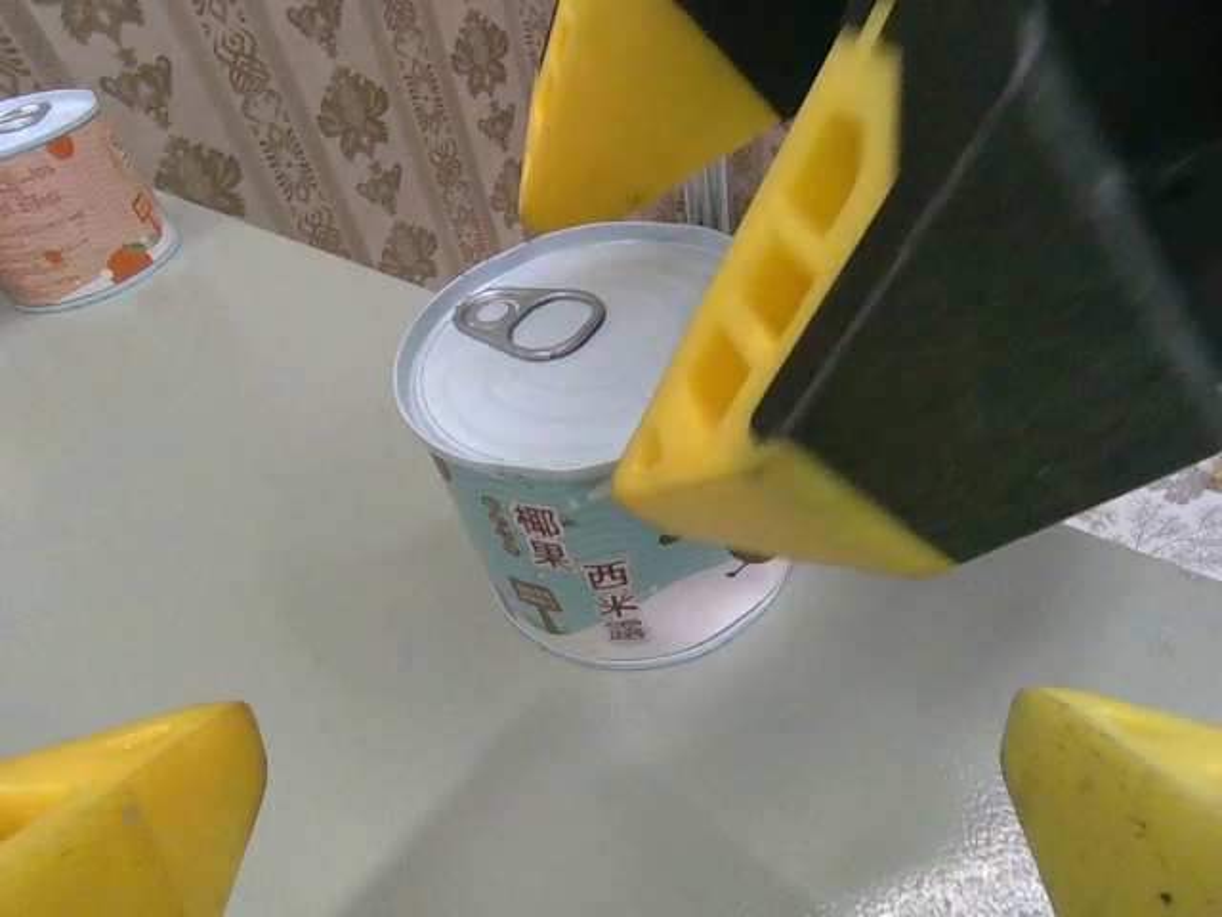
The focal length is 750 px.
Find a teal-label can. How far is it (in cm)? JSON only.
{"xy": [573, 478], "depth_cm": 11.9}
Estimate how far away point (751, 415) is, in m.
0.07
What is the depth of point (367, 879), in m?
0.14
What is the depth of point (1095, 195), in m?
0.06
